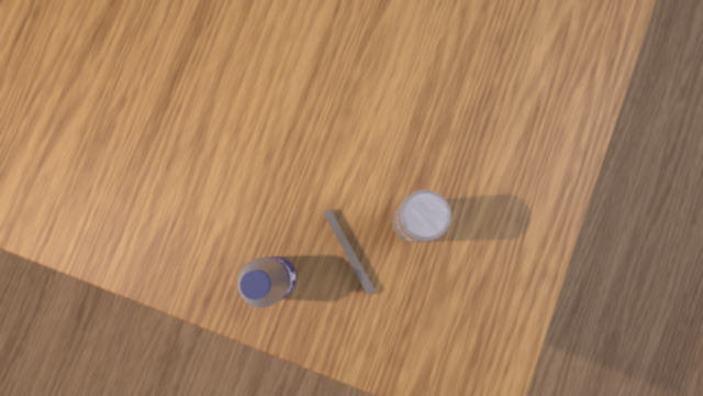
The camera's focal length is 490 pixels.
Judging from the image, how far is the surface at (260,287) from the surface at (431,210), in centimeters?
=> 19.2
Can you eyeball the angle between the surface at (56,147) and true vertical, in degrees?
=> 90
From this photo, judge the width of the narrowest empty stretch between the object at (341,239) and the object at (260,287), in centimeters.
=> 6.6
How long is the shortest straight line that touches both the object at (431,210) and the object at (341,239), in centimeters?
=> 5.8
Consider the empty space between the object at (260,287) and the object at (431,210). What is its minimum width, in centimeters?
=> 13.6
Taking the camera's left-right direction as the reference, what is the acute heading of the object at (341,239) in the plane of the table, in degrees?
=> 61
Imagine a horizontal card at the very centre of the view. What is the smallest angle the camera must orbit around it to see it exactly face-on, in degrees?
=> 6
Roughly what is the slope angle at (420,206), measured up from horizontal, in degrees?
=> 0
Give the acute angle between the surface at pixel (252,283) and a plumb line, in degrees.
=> 90
